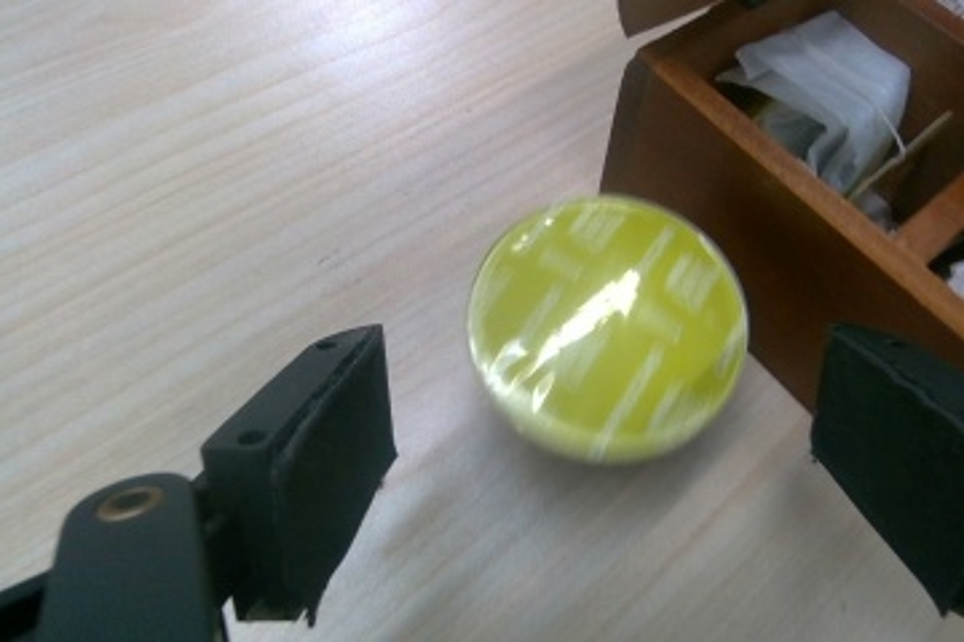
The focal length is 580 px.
- Is the round yellow capsule more than 3 centimeters in width?
- Yep
- Tell me how far into the scene the round yellow capsule sits, measured from the camera.
- 10.8 centimeters
